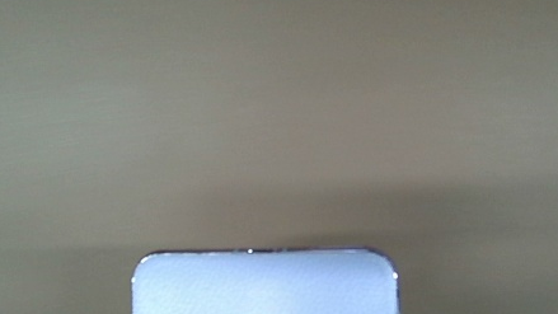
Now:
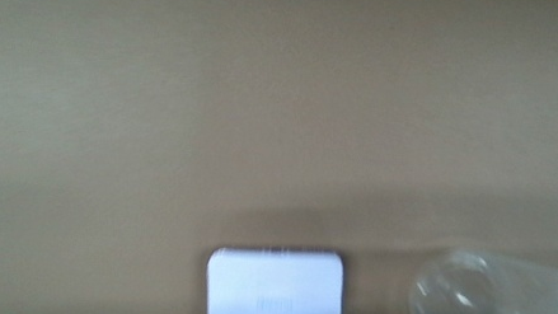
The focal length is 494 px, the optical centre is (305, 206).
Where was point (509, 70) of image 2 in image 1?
out of view
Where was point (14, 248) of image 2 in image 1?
[393, 249]
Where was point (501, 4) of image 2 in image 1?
out of view
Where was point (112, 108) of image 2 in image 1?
[499, 86]
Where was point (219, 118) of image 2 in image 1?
out of view
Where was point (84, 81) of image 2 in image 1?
[470, 58]
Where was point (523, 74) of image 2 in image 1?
out of view
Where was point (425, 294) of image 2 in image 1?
out of view
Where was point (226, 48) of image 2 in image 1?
out of view
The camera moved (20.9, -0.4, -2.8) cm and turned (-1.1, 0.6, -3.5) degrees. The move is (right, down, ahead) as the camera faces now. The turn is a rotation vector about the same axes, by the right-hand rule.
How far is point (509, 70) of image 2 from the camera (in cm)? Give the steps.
Same point in image 1: out of view, so can't triangulate
Depth ≈ 29.2 cm
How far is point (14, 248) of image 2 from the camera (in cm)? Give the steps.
Same point in image 1: (393, 249)
Lens distortion: small
Without the rotation = (393, 249) rotated by (1.1, -0.6, 3.5) degrees = (385, 245)
Shift in x = 385 − 14 = 371 px
Pixels from centre = 385 − 305 = 80 px
Depth = (focal length × move right − pixels from centre × move ahead) / shift = (494 × 20.9 − 80 × (-2.8)) / 371 = (10324.6 − (-224)) / 371 = 10548.6 / 371 = 28.4 cm
